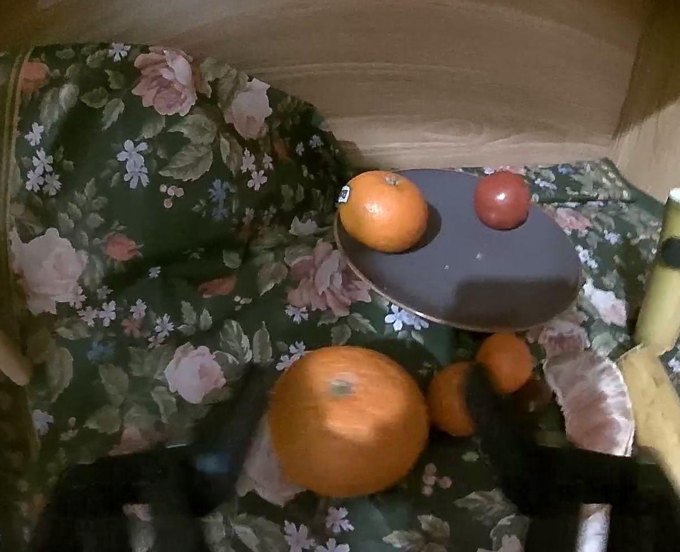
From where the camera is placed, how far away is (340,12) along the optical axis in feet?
0.78

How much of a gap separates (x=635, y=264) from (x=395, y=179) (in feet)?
0.85

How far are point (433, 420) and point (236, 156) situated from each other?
19.5 centimetres

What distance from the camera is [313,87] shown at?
28.3cm

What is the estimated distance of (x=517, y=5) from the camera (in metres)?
0.24

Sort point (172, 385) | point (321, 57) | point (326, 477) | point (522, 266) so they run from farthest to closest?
point (321, 57), point (522, 266), point (172, 385), point (326, 477)

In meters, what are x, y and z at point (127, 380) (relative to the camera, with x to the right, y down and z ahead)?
(-0.126, 0.060, 0.171)

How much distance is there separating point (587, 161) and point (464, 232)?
1.017 ft

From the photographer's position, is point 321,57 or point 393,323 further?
point 321,57

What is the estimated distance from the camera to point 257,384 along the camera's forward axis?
3.96 inches

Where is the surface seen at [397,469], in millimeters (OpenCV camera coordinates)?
(21, 75, 118)

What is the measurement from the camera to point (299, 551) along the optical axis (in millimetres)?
109

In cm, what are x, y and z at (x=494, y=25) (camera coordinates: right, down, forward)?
(15.0, -25.5, 25.8)

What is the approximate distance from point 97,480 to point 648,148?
0.58m

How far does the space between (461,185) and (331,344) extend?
199mm

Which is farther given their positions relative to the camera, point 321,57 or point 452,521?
point 321,57

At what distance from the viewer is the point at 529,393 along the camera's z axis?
15.6cm

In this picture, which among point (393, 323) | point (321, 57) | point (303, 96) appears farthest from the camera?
point (303, 96)

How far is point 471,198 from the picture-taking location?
0.29 metres

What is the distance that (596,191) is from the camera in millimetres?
338

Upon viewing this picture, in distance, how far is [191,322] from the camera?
0.670ft

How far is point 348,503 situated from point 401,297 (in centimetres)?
12.0
